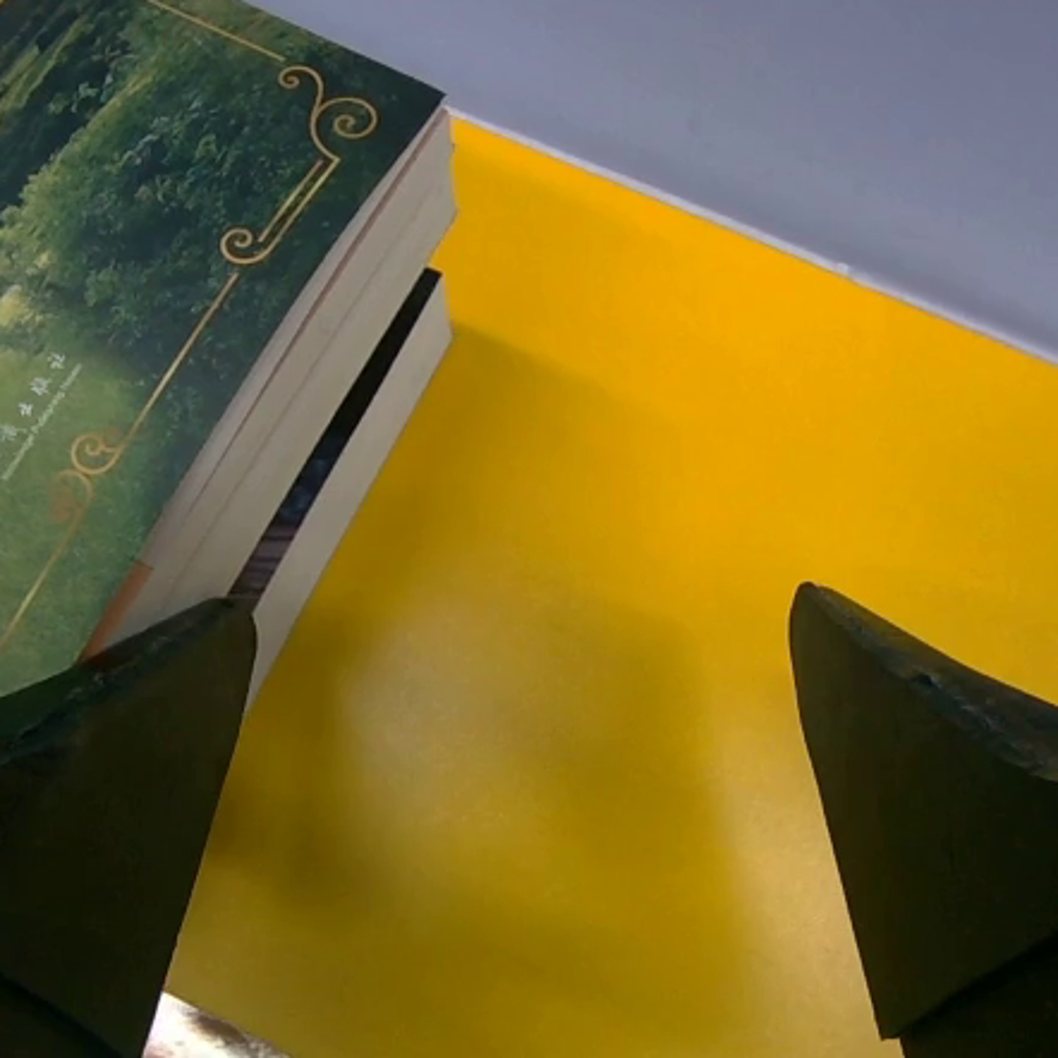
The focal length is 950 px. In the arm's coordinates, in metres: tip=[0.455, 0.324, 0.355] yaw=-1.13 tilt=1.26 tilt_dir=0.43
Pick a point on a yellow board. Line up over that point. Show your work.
Yellow board: pixel (523, 824)
Where the gripper would land: (518, 670)
Error right in the image ≈ 0.001 m
Error up in the image ≈ -0.029 m
Image right, in the arm's axes = (cos(yaw), sin(yaw)) = (cos(-1.13), sin(-1.13)) = (0.427, -0.904)
Image up, in the arm's axes = (-sin(yaw), cos(yaw)) = (0.904, 0.427)
Move = error right · image right + error up · image up = 0.001 · (0.427, -0.904) + (-0.029) · (0.904, 0.427) = (-0.026, -0.013) m
Target = tip + move = (0.455, 0.324) + (-0.026, -0.013) = (0.429, 0.311) m
Length of the move = √((-0.026)² + (-0.013)²) = 0.029 m
Already lined up (within 0.02 m)? 0.029 ≥ 0.02, so no
